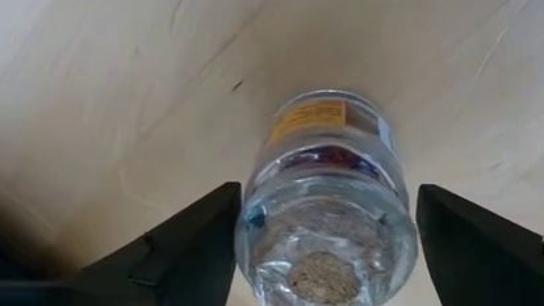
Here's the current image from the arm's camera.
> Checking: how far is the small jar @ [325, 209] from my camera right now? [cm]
8.4
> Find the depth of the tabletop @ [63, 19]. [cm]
12.7
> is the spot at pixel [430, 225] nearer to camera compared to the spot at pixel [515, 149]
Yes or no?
Yes
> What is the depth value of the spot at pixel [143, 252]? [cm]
6.9
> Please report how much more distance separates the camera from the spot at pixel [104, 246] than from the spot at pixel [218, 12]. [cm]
4.8
